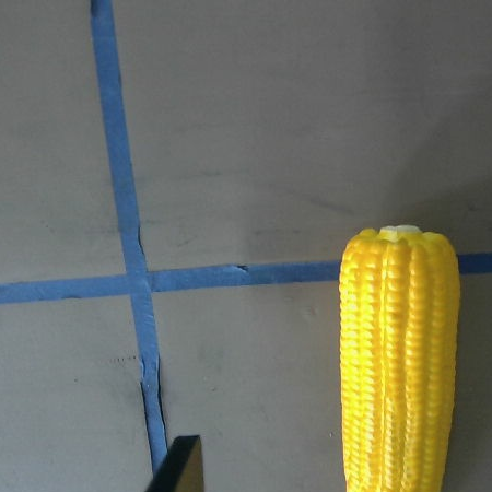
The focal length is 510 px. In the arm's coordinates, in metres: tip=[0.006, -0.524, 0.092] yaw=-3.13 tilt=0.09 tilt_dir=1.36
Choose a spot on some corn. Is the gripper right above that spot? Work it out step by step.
Corn: pixel (399, 273)
Where the gripper would land: (345, 372)
Offset right in the image ≈ 0.021 m
Offset up in the image ≈ 0.046 m
Image right, in the arm's axes = (cos(yaw), sin(yaw)) = (cos(-3.13), sin(-3.13)) = (-1.000, -0.012)
Image up, in the arm's axes = (-sin(yaw), cos(yaw)) = (0.012, -1.000)
Move = offset right × image right + offset up × image up = 0.021 × (-1.000, -0.012) + 0.046 × (0.012, -1.000) = (-0.020, -0.046) m
New position = tip + move = (0.006, -0.524) + (-0.020, -0.046) = (-0.014, -0.570) m
Distance to move = √((-0.020)² + (-0.046)²) = 0.050 m
Lined up (within 0.02 m)? 0.050 ≥ 0.02, so no
